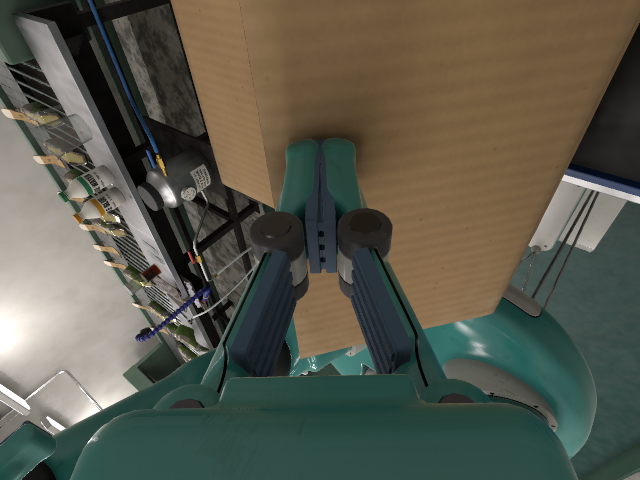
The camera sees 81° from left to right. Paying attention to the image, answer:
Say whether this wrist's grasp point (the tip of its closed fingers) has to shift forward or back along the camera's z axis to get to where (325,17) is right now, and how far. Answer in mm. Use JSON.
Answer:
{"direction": "back", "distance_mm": 25}

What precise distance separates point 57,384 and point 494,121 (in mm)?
3805

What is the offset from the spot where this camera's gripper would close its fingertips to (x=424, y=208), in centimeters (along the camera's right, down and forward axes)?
(4.8, 0.4, 3.9)

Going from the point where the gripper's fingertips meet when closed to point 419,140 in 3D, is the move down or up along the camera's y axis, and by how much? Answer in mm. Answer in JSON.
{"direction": "up", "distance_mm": 20}

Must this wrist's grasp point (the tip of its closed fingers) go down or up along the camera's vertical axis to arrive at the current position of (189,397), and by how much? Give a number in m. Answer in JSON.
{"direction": "down", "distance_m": 0.048}

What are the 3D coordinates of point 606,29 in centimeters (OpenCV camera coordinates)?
(10.1, -7.4, 13.3)

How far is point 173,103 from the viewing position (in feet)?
7.944

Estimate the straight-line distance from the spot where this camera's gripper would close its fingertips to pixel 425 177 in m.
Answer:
0.052

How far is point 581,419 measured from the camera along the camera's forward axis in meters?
0.501

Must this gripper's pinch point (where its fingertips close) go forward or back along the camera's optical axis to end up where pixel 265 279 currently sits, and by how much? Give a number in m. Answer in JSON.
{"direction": "back", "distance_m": 0.045}

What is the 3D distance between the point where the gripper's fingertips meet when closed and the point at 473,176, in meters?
0.075

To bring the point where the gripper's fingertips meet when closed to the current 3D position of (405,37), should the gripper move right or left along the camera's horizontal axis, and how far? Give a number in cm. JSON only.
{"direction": "right", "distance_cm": 2.6}

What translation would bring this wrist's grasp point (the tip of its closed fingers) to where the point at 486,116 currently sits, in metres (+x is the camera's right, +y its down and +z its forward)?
(0.064, -0.029, 0.011)

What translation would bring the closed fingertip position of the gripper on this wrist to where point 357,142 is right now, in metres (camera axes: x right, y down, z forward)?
(0.013, -0.018, 0.006)

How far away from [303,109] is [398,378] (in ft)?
0.314

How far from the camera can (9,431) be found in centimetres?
285.1

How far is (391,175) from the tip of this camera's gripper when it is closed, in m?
0.037

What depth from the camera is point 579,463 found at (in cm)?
206.2

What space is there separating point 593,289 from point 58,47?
78.25 inches

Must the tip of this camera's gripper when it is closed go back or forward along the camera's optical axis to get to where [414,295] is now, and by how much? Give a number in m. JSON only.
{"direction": "forward", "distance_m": 0.088}
